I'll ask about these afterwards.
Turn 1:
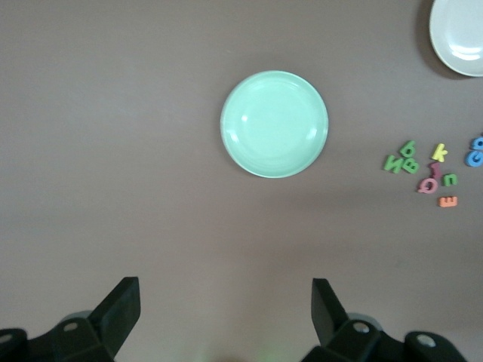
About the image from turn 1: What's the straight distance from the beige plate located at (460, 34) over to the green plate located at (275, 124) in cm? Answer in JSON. {"value_cm": 38.0}
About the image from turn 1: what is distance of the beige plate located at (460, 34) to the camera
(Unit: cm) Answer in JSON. {"value_cm": 54.0}
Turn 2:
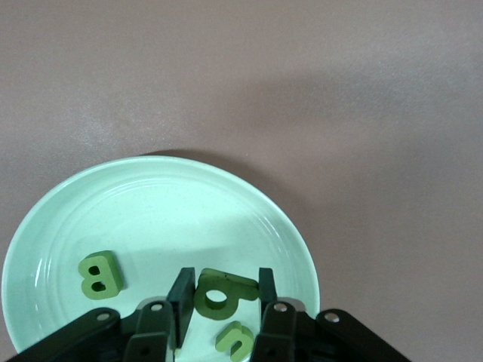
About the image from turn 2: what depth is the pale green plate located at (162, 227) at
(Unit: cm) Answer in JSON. {"value_cm": 19.8}
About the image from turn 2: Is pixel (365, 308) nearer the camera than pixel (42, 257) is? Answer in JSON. {"value": false}
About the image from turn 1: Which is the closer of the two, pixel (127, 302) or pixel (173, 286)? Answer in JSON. {"value": "pixel (127, 302)"}
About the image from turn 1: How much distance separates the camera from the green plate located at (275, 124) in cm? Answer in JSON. {"value_cm": 57.6}
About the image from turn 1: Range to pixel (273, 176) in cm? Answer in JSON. {"value_cm": 57.5}
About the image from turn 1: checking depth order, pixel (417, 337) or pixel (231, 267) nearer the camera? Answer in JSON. {"value": "pixel (417, 337)"}
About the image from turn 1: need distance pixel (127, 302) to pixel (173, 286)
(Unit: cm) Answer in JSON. {"value_cm": 55.1}
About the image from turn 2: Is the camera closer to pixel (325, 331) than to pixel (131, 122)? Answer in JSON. {"value": true}
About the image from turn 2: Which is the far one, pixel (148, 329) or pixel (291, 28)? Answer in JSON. {"value": "pixel (291, 28)"}
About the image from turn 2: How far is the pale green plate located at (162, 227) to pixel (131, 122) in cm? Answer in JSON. {"value_cm": 7.2}
